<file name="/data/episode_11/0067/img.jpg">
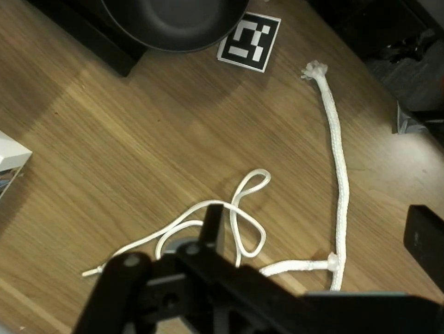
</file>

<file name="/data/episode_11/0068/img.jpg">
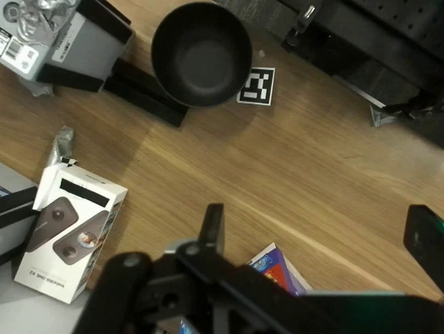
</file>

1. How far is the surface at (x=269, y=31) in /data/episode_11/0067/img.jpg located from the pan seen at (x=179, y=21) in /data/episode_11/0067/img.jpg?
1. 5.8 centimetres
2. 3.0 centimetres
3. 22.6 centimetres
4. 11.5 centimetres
4
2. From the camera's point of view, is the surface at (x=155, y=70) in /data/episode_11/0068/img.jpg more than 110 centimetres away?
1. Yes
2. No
2
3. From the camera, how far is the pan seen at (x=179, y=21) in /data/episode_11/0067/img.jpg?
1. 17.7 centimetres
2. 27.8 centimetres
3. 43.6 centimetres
3
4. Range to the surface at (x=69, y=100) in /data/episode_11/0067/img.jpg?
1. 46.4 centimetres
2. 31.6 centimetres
1
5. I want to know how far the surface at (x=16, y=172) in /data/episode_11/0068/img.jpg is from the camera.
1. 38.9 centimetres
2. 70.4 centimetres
2
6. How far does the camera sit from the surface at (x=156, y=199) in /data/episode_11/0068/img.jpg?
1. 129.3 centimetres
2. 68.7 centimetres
2
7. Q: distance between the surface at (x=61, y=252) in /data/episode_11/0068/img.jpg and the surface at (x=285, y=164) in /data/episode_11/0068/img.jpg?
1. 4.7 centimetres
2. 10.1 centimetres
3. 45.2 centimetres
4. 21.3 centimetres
3
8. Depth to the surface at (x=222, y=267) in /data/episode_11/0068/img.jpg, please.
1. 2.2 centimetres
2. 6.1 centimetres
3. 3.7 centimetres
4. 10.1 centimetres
4
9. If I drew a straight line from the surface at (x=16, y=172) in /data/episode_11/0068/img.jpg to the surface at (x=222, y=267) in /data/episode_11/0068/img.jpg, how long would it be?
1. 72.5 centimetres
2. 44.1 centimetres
1
